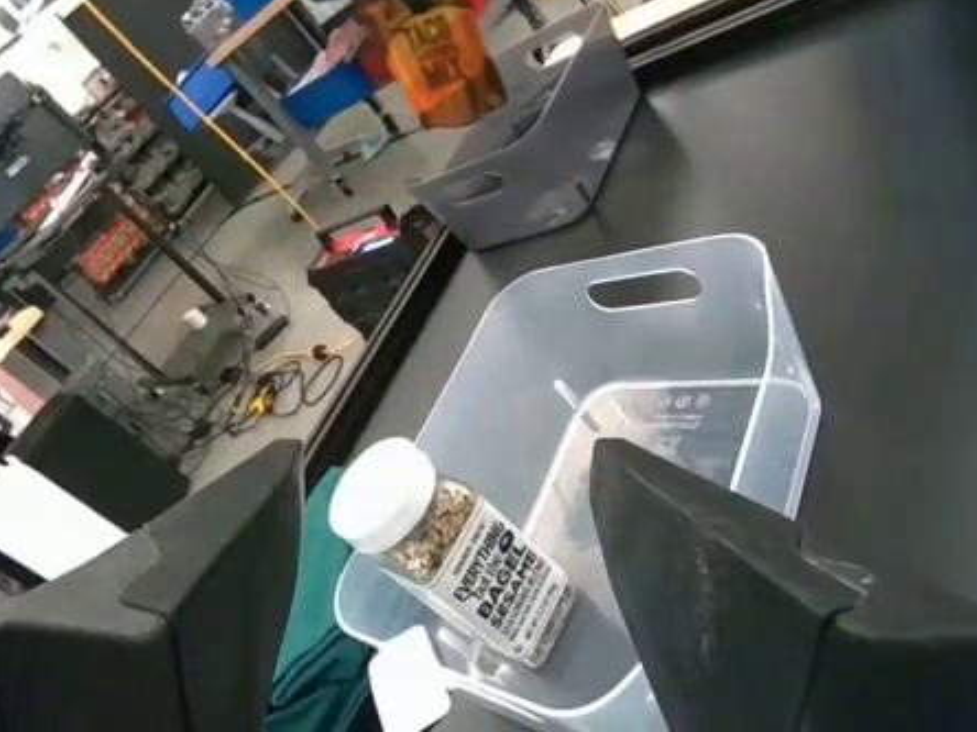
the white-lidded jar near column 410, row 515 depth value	26.4 cm
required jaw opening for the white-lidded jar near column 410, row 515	4.4 cm
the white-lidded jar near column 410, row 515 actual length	11.3 cm
